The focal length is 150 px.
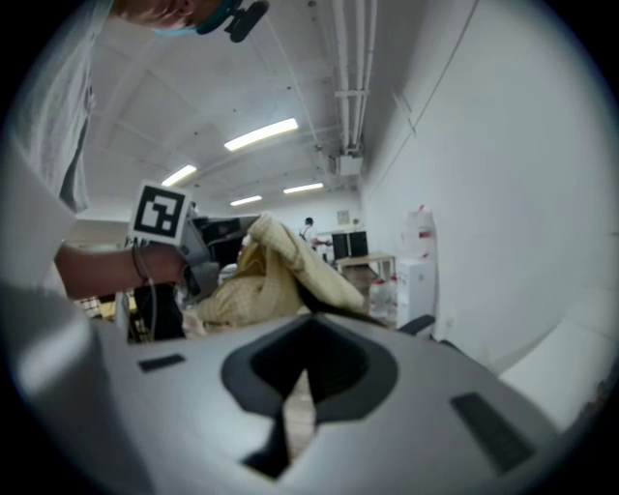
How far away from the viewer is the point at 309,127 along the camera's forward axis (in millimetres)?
2723

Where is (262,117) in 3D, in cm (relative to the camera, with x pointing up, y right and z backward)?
(247.0, -100.1, -227.7)

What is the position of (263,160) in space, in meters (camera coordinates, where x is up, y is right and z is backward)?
(2.274, -1.370, -3.602)

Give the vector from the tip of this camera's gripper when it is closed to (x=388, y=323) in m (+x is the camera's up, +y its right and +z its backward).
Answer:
(-1.021, 0.999, -1.557)

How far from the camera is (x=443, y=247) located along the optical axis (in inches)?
40.15

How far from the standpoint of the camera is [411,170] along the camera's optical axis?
136.8 centimetres

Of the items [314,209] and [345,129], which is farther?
[314,209]

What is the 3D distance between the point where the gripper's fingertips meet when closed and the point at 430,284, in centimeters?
153.9

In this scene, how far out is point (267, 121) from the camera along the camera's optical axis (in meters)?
2.40

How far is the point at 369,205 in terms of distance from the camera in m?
3.77

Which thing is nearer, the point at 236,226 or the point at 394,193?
the point at 236,226

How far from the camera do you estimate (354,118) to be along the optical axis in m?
1.69

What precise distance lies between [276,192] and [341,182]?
2.61 m

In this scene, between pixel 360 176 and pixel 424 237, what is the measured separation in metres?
3.99

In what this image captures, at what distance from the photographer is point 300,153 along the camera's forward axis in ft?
11.54

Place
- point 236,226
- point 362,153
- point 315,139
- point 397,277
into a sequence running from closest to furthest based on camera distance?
1. point 236,226
2. point 397,277
3. point 315,139
4. point 362,153

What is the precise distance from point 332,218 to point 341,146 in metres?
2.92

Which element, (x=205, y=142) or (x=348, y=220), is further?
(x=348, y=220)

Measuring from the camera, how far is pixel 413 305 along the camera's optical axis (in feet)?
3.79

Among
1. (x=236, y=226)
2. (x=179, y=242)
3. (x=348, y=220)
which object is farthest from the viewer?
(x=348, y=220)

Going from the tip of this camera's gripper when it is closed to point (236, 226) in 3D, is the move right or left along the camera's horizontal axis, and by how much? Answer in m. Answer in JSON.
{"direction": "left", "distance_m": 0.104}

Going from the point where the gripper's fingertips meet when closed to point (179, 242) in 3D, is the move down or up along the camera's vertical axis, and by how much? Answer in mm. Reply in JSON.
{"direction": "up", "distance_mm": 53}

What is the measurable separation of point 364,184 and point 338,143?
5.199ft

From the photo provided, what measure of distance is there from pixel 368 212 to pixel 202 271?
444.9 centimetres

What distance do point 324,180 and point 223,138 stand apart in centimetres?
339.3

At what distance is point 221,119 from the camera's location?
2059 mm

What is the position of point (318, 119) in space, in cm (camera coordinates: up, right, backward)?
(253.7, 11.1, -248.5)
